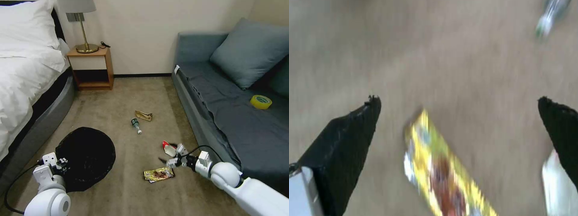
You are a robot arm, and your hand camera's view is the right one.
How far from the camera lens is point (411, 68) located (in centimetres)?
43.4

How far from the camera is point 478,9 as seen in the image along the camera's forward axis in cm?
51.7

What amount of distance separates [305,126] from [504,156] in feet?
1.24

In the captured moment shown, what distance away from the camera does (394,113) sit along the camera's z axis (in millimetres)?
388

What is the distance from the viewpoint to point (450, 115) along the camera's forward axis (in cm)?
38.9

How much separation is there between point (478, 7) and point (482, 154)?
0.32 metres

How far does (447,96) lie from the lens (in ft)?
1.33

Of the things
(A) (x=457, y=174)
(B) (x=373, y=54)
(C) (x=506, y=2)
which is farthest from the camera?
(C) (x=506, y=2)

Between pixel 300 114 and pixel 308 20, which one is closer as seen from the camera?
pixel 300 114

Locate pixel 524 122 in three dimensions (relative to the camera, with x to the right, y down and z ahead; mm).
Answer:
(188, 23, 385)

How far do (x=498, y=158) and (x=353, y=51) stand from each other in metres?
0.36

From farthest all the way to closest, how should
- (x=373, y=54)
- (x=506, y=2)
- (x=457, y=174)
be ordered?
(x=506, y=2), (x=373, y=54), (x=457, y=174)

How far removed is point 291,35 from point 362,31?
16.3cm

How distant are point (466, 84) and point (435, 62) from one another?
0.08 metres

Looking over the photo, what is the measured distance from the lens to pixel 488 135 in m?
0.37

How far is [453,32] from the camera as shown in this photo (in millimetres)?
480

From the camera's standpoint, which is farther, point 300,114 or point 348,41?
point 348,41

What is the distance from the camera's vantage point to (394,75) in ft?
1.40

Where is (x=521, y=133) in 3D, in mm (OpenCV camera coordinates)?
(176, 39, 375)

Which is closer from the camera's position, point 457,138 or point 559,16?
point 457,138

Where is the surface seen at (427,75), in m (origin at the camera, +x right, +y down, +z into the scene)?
(-0.013, -0.054, 0.426)

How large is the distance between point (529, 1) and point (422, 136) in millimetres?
444

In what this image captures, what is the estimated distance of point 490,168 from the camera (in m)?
0.35
